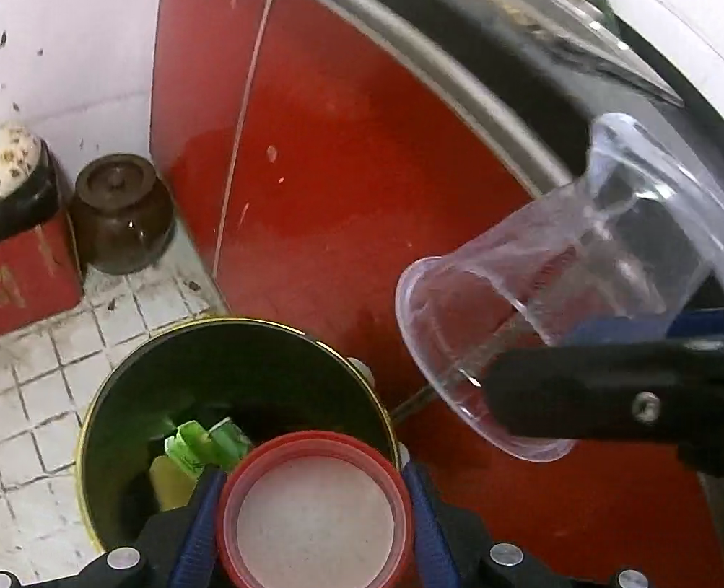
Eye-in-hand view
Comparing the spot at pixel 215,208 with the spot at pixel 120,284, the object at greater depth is the spot at pixel 120,284.
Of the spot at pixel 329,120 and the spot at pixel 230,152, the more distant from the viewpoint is the spot at pixel 230,152.
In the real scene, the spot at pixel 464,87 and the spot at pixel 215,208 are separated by 53.6 cm, point to point.
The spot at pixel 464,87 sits 25.9 cm from the camera.
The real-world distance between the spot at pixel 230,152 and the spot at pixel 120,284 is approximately 48.5 cm.
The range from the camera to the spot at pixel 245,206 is 59.6 cm.
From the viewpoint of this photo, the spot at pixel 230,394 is 47.2 cm away.
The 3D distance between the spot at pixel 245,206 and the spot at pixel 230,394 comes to 26.6 cm.
